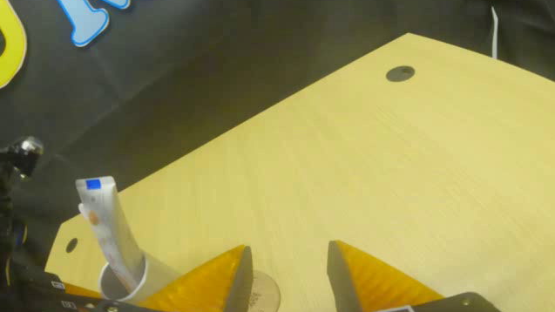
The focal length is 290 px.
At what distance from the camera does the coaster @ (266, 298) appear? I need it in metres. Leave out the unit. 0.234
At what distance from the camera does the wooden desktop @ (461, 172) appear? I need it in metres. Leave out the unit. 0.252
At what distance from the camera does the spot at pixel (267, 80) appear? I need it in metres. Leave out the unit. 0.564
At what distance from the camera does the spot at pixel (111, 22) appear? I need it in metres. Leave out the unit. 0.447
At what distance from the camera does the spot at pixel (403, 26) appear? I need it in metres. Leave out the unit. 0.530
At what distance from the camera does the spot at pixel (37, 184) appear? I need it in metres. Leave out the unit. 0.613
